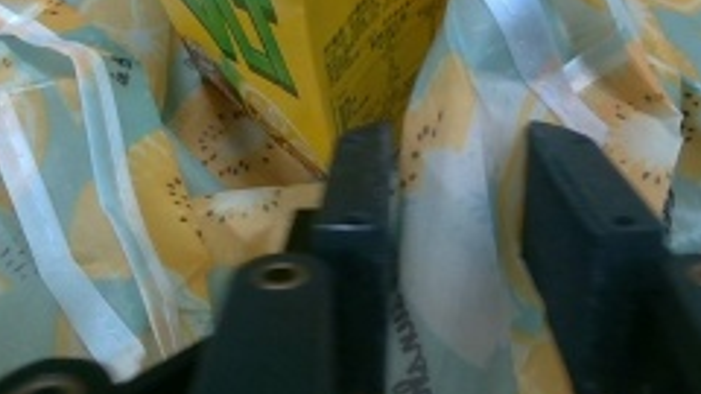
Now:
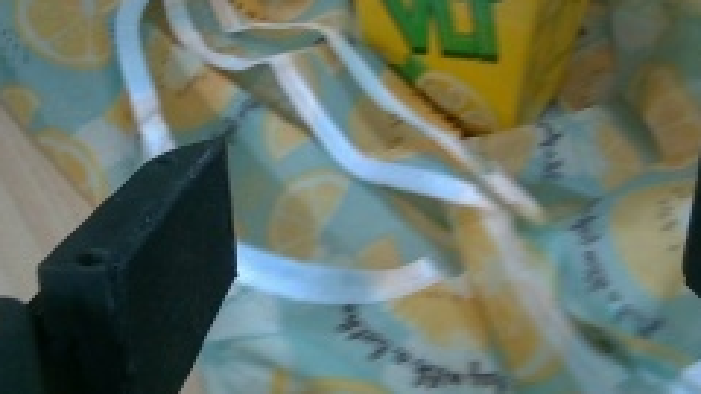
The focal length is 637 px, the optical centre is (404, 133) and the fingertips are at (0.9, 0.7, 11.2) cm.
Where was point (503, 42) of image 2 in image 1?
[293, 72]
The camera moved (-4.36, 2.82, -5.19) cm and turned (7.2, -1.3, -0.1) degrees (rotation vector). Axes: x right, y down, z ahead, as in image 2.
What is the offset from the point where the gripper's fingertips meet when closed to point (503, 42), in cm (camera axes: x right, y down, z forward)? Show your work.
Same point in image 1: (293, 72)
Lens distortion: small
Without the rotation = (293, 72) rotated by (-7.2, 1.3, 0.1) degrees = (308, 152)
Shift in x = 308 − 503 = -195 px
Pixels from centre = 308 − 404 = -96 px
Depth = (focal length × move right − pixels from centre × move ahead) ÷ shift = (637 × (-4.36) − (-96) × (-5.19)) ÷ (-195) = (-2777.32 − 498.24) ÷ (-195) = -3275.56 ÷ (-195) = 16.8 cm
Right of the camera = (x − centre x) × depth ÷ focal length = (503 − 404) × 16.8 ÷ 637 = 2.6 cm
Down from the camera = (y − centre y) × depth ÷ focal length = (42 − 133) × 16.8 ÷ 637 = -2.4 cm
From the fingertips = (right, down, depth) − fingertips = (2.6, -2.4, 16.8) − (0.9, 0.7, 11.2) = (1.7, -3.1, 5.6) cm
If I closed now, would that point be between the fingertips? no
